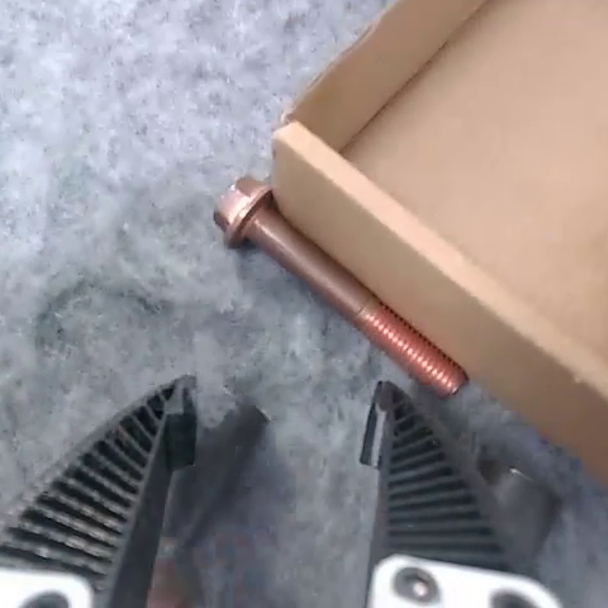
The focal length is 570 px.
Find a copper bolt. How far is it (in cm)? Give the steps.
Position in the image: (336, 286)
Edges: (227, 194), (427, 384)
Size in pixels = √((427 − 227)² + (384 − 194)²) = 276 px
True size ≈ 7.0 cm
Distance = focal length × true size / size in pixels = 570 × 7.0 / 276 = 14.5 cm
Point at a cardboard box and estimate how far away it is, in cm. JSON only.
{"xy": [424, 274], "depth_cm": 11.8}
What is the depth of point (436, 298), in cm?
12.3
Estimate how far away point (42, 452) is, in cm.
14.1
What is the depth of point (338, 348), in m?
0.15
